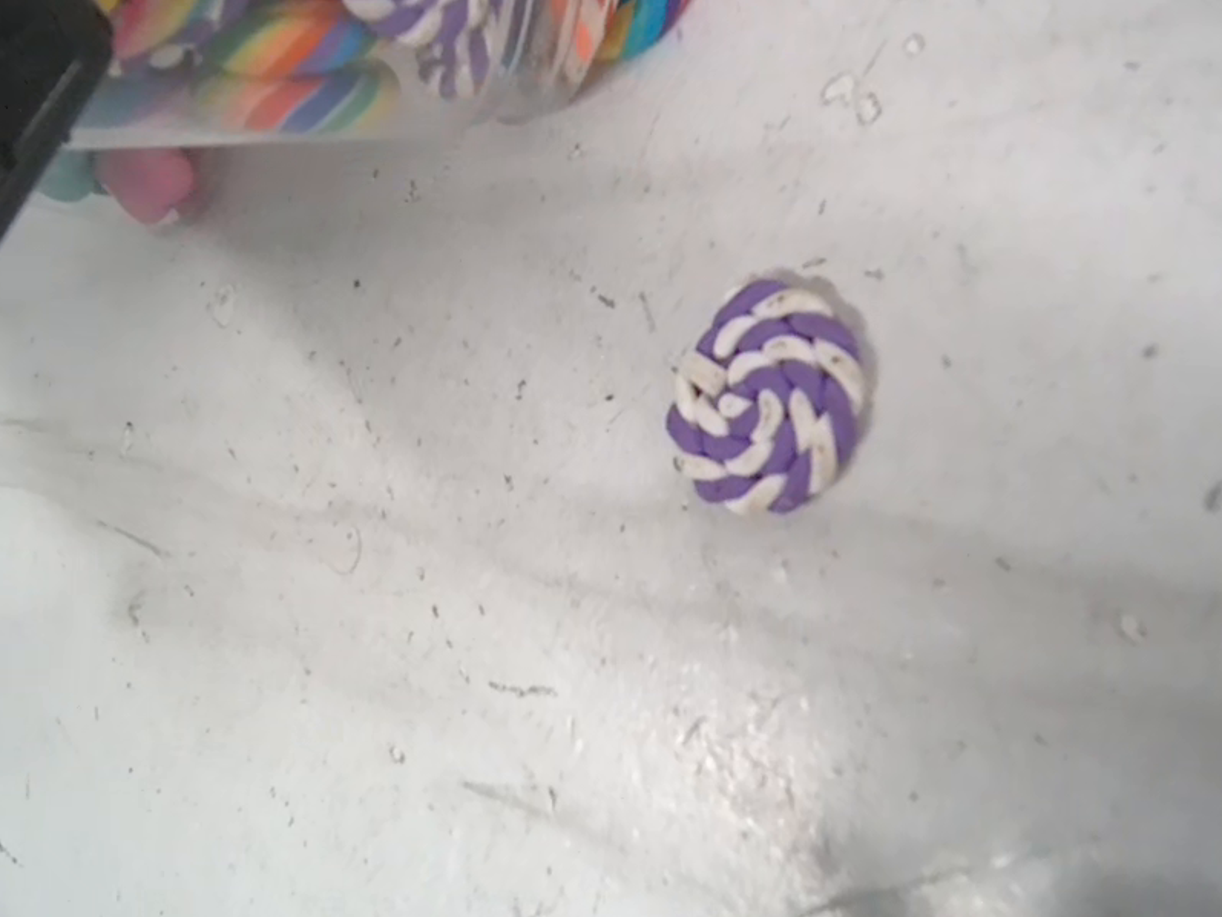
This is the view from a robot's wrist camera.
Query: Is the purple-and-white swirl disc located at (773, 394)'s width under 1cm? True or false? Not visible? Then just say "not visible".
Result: false
